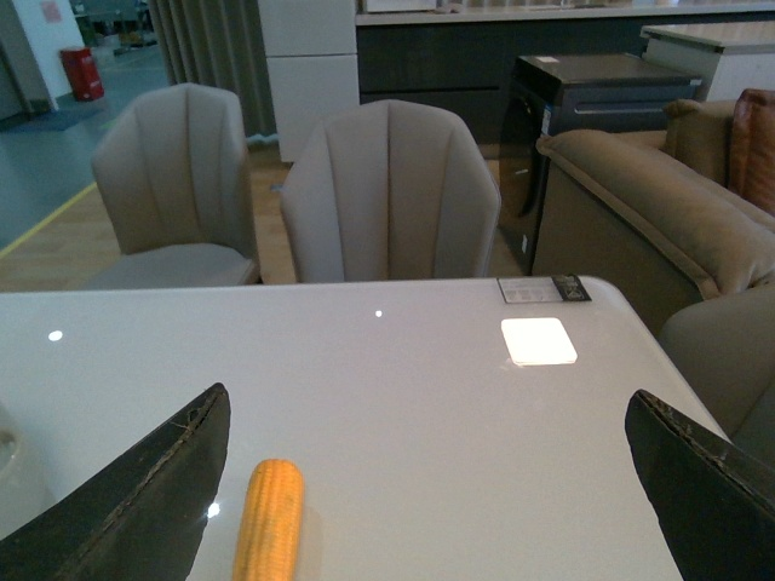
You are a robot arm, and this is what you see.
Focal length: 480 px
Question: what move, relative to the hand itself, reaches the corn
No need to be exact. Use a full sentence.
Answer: The hand-frame displacement from the fingertips to the corn is 10 centimeters to the left, 28 centimeters down and 15 centimeters forward.

